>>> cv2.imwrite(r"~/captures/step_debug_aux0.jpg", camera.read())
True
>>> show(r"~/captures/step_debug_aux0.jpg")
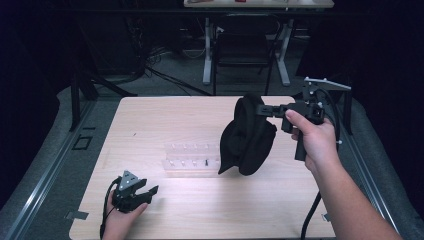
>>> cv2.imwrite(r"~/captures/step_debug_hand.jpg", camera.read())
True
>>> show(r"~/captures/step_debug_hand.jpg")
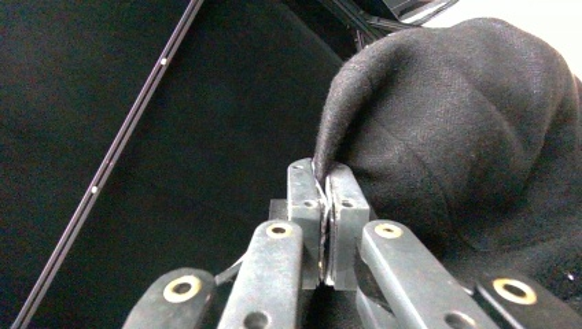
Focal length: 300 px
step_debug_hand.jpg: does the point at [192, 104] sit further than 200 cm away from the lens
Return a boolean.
False
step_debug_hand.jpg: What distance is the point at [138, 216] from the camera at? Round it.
About 119 cm
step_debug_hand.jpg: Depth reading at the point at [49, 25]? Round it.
About 99 cm
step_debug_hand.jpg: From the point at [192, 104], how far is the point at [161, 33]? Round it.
About 29 cm
